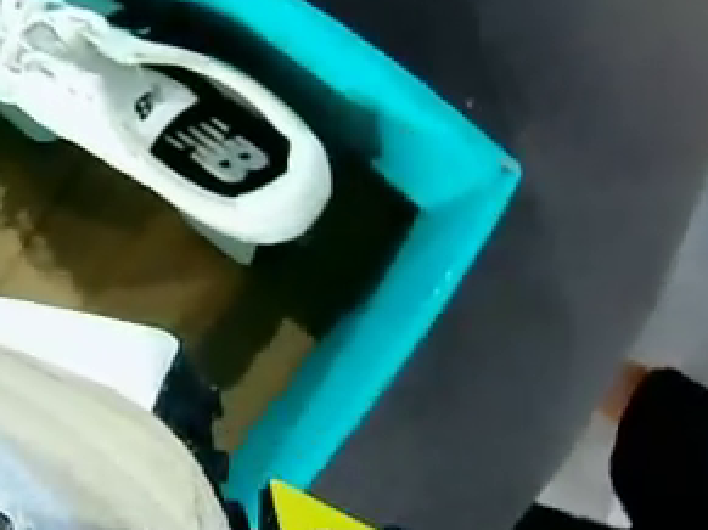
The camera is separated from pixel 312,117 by 332 millimeters.
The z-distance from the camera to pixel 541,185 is 396 millimeters.
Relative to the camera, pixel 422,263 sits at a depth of 270 millimeters.
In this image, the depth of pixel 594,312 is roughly 408 millimeters.
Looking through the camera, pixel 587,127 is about 408 millimeters away.
